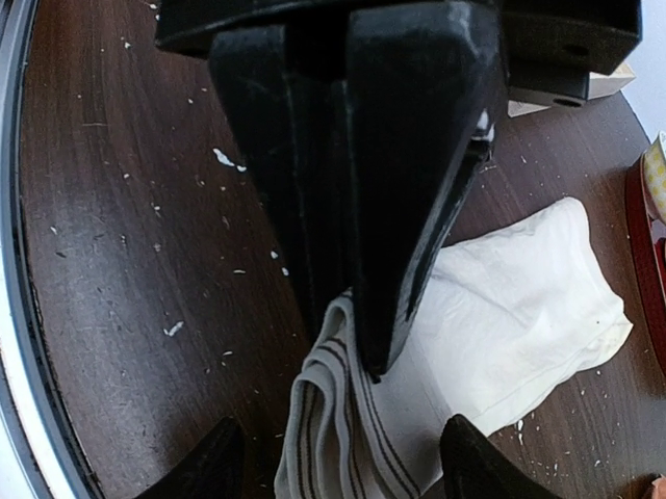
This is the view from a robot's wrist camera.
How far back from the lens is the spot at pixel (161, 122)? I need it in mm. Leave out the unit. 141
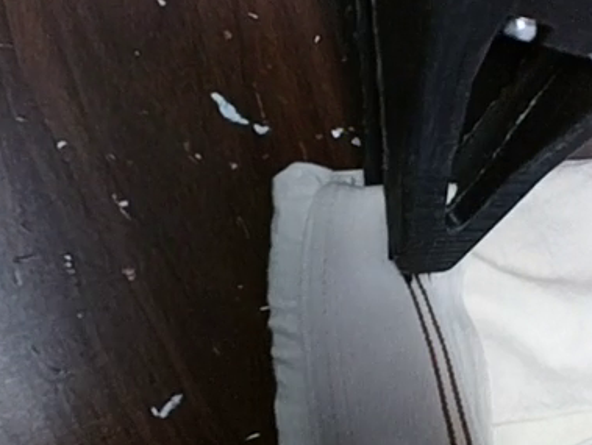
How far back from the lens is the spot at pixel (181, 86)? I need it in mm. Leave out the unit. 130
